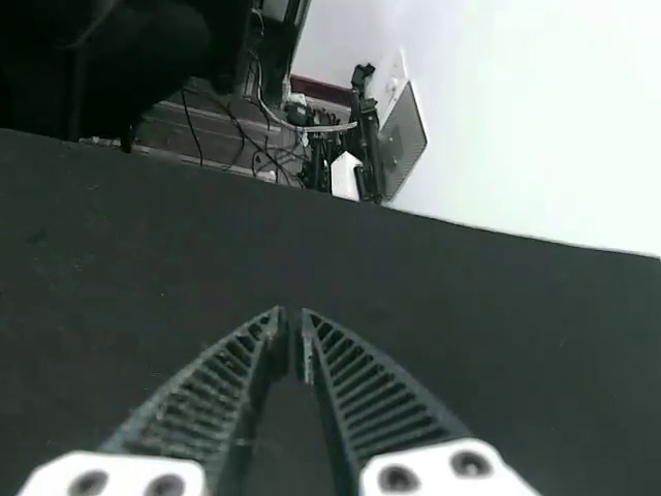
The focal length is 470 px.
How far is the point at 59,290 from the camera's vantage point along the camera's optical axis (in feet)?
0.875

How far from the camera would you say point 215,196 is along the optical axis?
0.333 m

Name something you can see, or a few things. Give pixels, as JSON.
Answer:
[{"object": "white wall", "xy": [537, 102]}]

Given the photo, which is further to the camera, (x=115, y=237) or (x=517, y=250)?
(x=517, y=250)

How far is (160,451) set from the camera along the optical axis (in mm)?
82

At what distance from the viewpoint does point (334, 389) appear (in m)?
0.098

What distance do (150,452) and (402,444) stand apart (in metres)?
0.044

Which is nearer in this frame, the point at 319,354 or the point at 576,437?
the point at 319,354

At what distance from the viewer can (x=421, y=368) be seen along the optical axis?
303 millimetres

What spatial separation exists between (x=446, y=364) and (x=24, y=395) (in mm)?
243

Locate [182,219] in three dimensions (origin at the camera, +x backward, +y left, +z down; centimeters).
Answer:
(-31.5, 9.5, -1.7)

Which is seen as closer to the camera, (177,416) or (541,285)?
(177,416)

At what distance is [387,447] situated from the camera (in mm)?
83

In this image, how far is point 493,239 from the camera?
0.387 m

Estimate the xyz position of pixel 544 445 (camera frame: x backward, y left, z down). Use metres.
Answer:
(-0.297, -0.140, 0.127)

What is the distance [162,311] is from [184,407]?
19.7cm

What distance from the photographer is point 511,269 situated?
0.374 m

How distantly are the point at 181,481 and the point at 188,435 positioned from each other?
0.013 metres
